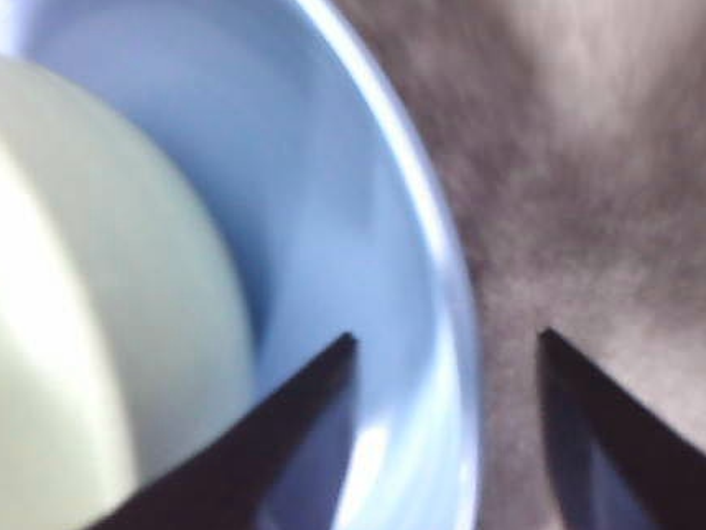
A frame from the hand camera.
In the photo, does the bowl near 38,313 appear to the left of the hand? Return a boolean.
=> true
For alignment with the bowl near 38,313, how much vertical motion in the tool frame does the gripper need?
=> up 0.014 m
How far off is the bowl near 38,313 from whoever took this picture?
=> about 0.109 m
